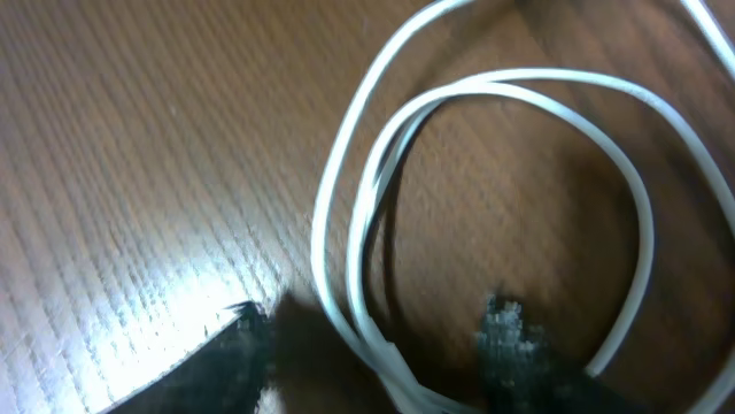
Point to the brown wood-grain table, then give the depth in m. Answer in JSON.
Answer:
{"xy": [126, 150], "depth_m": 0.113}

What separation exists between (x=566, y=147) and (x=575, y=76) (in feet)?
0.071

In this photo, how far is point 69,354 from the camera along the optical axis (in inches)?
4.13

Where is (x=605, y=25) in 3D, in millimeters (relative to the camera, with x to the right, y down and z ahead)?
(72, -54, 111)

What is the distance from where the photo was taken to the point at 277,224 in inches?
4.21

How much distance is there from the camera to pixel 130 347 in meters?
0.104

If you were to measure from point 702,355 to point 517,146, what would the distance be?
71 mm

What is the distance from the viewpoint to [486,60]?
0.111m

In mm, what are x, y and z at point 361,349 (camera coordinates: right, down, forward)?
(-1, 39, 100)

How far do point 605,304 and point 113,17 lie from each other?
0.564 ft

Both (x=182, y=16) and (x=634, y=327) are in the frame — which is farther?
(x=182, y=16)

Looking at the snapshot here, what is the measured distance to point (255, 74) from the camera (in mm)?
114

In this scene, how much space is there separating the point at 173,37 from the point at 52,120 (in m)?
0.046

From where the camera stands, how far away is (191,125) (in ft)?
0.371

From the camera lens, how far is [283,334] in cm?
10.2

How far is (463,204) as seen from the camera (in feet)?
0.344

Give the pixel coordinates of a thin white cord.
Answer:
[647, 220]
